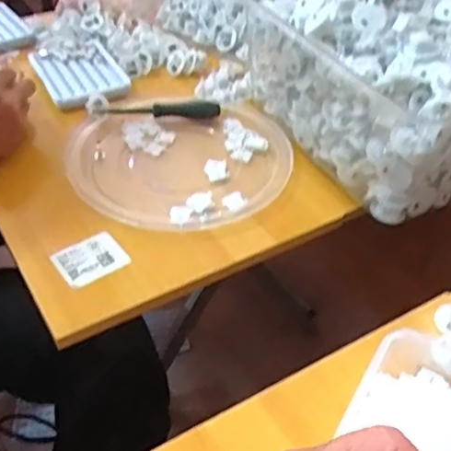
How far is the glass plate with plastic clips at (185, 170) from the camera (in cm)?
63.4
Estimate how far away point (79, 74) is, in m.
0.741
